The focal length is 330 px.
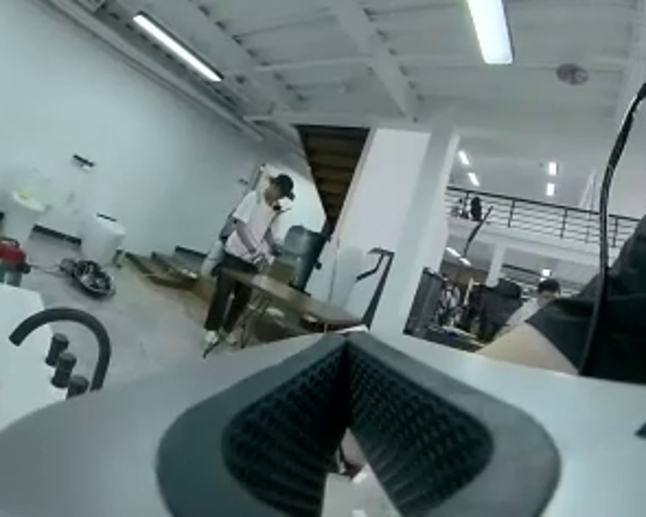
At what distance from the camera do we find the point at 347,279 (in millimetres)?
3777

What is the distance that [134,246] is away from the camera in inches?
185.33

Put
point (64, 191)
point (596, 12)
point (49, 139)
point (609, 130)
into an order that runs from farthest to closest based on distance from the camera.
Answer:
1. point (64, 191)
2. point (49, 139)
3. point (609, 130)
4. point (596, 12)

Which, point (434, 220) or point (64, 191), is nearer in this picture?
point (434, 220)

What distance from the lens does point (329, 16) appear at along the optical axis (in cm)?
226.5

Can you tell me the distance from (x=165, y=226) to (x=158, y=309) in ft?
6.789

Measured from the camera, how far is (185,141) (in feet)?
15.452

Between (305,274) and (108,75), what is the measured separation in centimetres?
386.1

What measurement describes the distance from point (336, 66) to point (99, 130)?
3235 millimetres

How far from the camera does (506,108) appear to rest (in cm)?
258.7

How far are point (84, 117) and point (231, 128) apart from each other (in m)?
2.352

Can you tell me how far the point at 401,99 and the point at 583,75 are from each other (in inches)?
69.03

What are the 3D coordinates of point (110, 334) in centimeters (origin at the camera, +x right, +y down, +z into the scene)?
(-160.0, 63.4, 236.2)

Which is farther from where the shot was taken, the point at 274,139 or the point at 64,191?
the point at 274,139

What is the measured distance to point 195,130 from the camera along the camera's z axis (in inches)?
188.01

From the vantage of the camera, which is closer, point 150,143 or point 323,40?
point 323,40

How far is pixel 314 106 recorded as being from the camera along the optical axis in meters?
3.967

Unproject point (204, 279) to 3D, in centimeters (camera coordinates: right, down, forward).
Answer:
(-153.5, 30.4, 429.5)

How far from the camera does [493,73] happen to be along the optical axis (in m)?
2.228

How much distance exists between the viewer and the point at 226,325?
11.035ft

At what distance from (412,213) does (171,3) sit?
10.359ft

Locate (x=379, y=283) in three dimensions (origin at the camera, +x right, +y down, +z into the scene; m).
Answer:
(0.599, 0.277, 3.527)

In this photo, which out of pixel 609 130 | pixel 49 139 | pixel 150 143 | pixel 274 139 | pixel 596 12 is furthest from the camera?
pixel 274 139
